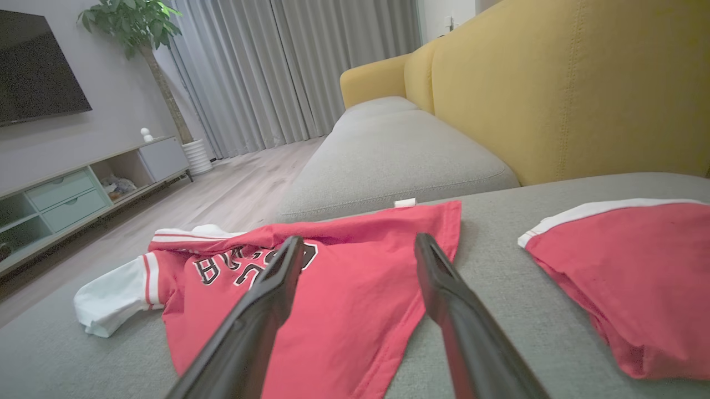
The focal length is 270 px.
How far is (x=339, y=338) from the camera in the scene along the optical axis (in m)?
0.20

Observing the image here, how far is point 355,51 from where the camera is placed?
3.20 m

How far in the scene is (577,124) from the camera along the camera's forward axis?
45.6 cm

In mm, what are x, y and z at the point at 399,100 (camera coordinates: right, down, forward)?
(333, -942, 2103)

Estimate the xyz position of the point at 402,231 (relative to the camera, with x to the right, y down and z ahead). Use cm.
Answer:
(5.0, 1.0, 29.6)

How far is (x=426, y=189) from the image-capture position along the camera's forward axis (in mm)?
571

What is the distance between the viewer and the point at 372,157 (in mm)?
722

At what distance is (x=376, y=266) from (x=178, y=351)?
0.19 metres

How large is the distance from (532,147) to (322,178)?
0.47 m

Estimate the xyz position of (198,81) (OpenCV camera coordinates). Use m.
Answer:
(-1.981, -1.783, 3.398)

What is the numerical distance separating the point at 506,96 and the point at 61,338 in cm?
86.7

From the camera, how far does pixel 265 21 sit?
3.08 meters

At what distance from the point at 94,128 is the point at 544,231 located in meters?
3.23

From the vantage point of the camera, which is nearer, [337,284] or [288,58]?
[337,284]

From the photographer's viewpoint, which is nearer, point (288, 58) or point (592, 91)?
point (592, 91)

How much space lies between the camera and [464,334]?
6.9 centimetres

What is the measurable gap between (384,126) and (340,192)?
0.63 m

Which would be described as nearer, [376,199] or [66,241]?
[376,199]

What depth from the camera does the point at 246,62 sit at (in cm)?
328.6

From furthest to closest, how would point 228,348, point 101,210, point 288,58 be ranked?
point 288,58 > point 101,210 > point 228,348

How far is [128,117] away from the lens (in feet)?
8.48

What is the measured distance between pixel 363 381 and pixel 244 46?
397.2cm

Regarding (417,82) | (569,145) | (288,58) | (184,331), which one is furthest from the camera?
(288,58)
